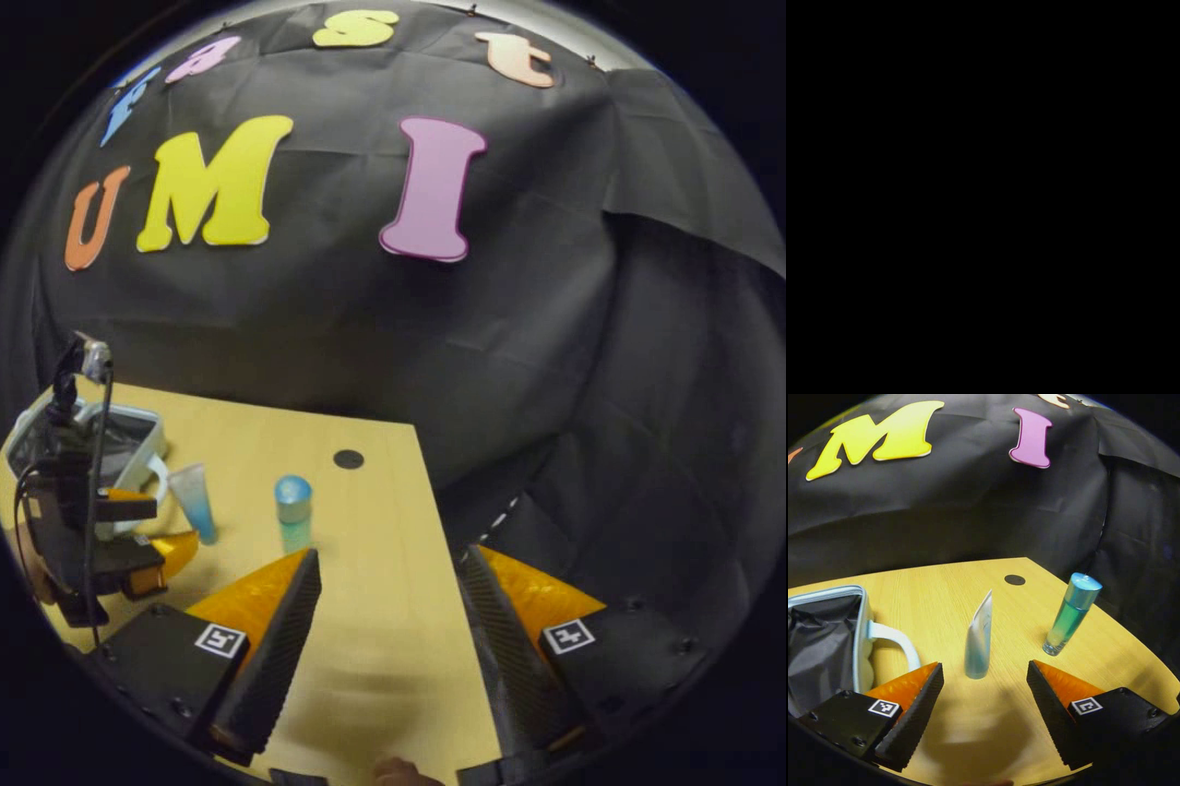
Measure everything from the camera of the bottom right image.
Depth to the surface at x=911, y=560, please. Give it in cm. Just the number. 42.8
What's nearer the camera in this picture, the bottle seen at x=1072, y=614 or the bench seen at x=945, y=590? bottle
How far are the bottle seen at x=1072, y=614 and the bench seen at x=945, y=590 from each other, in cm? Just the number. 26.4
